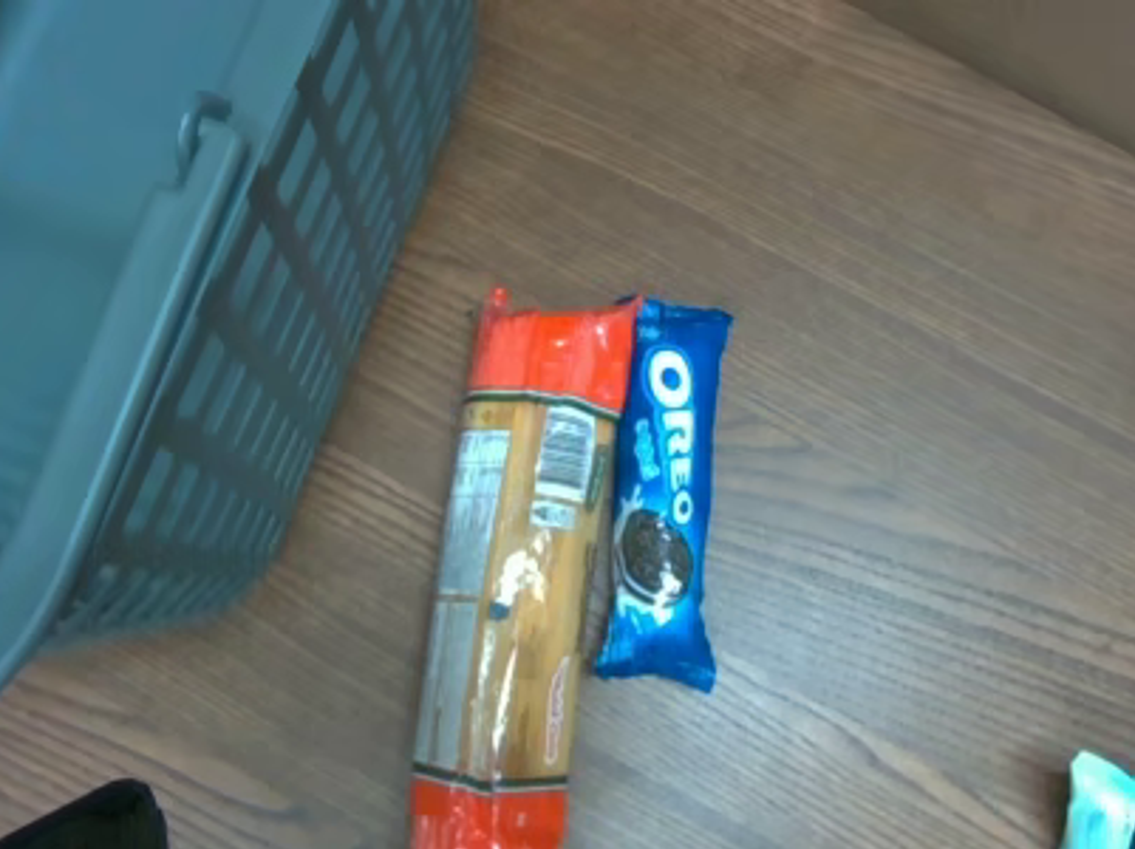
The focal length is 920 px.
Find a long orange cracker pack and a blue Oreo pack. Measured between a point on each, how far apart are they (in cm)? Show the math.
Long orange cracker pack: pixel (553, 355), depth ≈ 44.3 cm
Blue Oreo pack: pixel (660, 646), depth ≈ 44.1 cm
Gap across the image ≈ 14.9 cm
Depth gap = 44.3 − 44.1 = 0.2 cm
Total distance = √(gap across the image² + depth gap²) = √(14.9² + 0.2²) = 14.9 cm
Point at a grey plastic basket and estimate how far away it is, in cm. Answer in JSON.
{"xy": [75, 193], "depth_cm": 47.2}
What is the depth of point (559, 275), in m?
0.50
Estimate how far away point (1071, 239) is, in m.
0.53
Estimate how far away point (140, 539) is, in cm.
26.8
